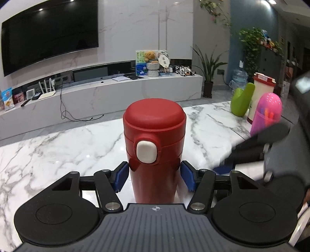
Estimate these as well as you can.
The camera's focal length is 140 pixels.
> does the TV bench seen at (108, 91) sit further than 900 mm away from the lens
Yep.
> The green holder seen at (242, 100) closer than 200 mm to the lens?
Nope.
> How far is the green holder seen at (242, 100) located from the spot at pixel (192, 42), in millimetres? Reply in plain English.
Estimated: 1574 mm.
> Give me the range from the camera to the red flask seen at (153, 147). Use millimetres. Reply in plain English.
It's roughly 105 mm from the lens.
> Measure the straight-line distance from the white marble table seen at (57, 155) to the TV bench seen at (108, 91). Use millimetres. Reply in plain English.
Best guess: 1115 mm.
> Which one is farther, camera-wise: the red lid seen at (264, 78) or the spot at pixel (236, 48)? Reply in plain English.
The spot at pixel (236, 48) is further away.
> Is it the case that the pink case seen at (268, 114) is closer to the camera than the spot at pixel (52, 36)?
Yep.
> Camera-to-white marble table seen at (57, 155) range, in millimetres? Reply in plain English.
319 mm.
